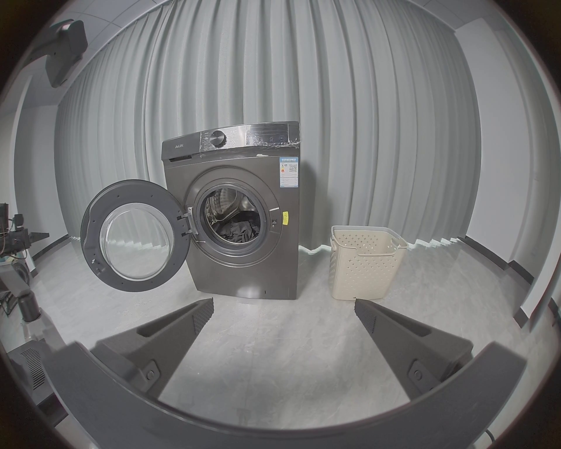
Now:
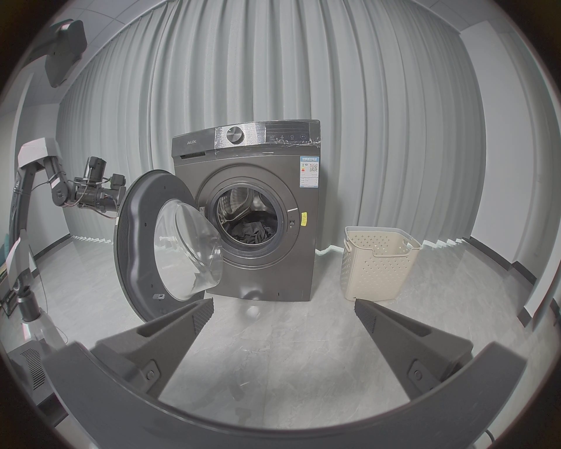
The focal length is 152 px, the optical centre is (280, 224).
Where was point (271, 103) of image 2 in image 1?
[260, 105]
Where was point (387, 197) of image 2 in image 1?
[378, 196]
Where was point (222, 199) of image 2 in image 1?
[212, 199]
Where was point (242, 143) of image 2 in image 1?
[224, 146]
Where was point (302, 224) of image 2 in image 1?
[284, 223]
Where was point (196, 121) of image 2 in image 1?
[188, 124]
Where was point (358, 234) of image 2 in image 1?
[346, 234]
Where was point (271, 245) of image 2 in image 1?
[255, 243]
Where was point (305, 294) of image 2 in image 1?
[291, 292]
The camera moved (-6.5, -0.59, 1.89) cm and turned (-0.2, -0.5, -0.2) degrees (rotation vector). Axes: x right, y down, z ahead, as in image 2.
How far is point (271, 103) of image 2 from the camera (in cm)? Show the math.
In image 1: (260, 105)
Lens distortion: too large to triangulate
Estimated depth ≈ 83.4 cm
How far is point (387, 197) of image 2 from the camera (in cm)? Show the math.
In image 1: (378, 196)
Lens distortion: too large to triangulate
Estimated depth ≈ 105.9 cm
